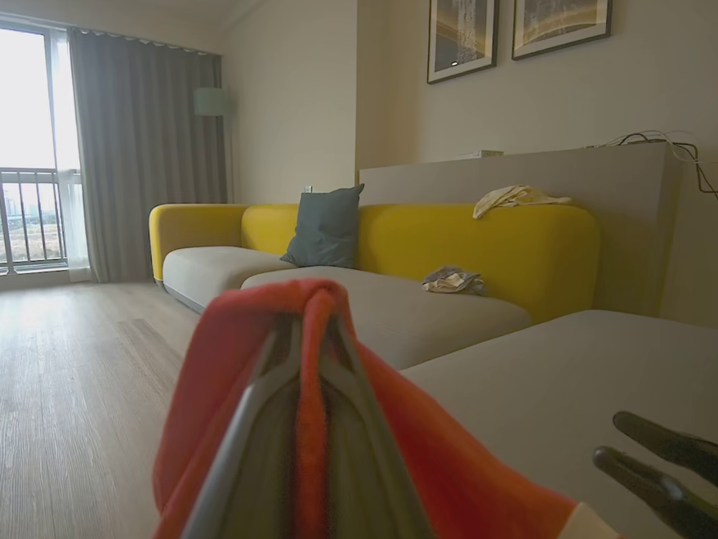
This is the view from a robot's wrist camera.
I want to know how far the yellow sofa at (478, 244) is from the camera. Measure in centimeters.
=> Approx. 142.9 cm.
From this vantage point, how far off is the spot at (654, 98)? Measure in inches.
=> Approx. 58.1 in.
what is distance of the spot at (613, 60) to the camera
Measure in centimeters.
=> Approx. 155.0 cm.
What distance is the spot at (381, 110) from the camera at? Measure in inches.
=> Approx. 92.8 in.
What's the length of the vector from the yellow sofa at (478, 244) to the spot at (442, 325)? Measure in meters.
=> Approx. 0.483 m.
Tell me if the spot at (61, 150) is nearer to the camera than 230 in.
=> Yes.
